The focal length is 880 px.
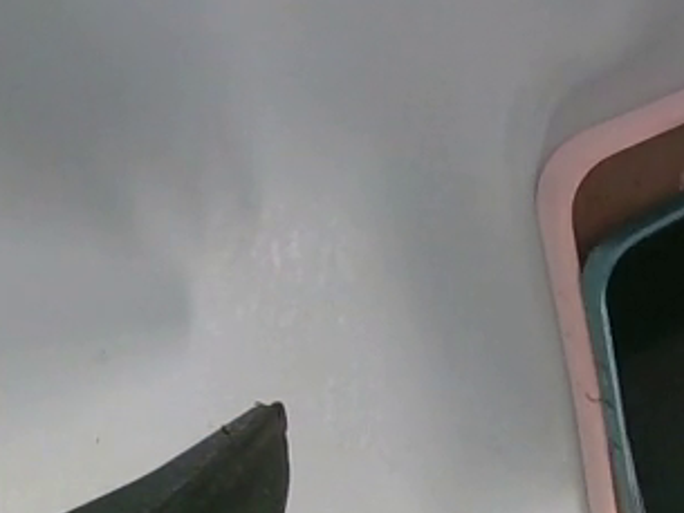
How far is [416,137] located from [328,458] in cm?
7.2

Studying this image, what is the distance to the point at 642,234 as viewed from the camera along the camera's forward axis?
0.573ft

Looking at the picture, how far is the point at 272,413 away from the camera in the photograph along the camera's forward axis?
5.74 inches

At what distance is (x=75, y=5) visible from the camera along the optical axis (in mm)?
141

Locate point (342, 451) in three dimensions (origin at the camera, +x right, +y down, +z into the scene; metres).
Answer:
(0.000, 0.042, 0.192)

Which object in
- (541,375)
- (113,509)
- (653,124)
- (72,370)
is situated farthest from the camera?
(541,375)

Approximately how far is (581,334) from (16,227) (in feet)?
0.37

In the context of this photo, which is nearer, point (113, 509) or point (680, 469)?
point (113, 509)

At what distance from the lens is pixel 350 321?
0.590 feet

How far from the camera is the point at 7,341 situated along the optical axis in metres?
0.16

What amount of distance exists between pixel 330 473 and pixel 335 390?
0.02 meters

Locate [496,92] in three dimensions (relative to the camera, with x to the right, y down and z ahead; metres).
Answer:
(0.030, -0.033, 0.172)

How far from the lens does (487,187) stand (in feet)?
0.59

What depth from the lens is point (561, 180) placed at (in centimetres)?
17.9

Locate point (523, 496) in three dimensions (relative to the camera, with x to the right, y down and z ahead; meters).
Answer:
(0.047, 0.062, 0.220)

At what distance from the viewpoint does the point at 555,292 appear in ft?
0.64

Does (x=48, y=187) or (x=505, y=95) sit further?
(x=505, y=95)

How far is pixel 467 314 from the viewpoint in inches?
7.51

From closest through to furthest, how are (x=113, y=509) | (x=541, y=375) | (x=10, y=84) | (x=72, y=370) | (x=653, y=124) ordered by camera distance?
(x=113, y=509) → (x=10, y=84) → (x=72, y=370) → (x=653, y=124) → (x=541, y=375)

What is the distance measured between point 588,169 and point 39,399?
0.369 ft

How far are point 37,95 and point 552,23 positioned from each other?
0.09m

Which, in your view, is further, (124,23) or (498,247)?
(498,247)

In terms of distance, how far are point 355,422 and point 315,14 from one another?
0.278 feet
